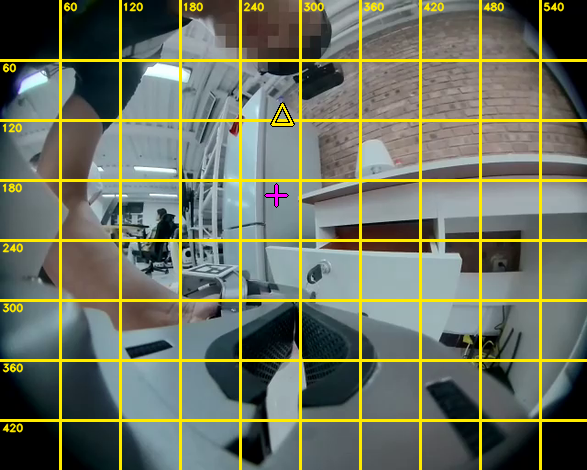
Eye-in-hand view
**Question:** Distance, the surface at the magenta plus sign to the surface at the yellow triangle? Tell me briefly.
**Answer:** approx 55.8 cm

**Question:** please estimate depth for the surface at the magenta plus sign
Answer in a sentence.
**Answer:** That's 66.5 cm.

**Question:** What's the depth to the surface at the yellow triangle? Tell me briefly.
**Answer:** 70.8 cm or so.

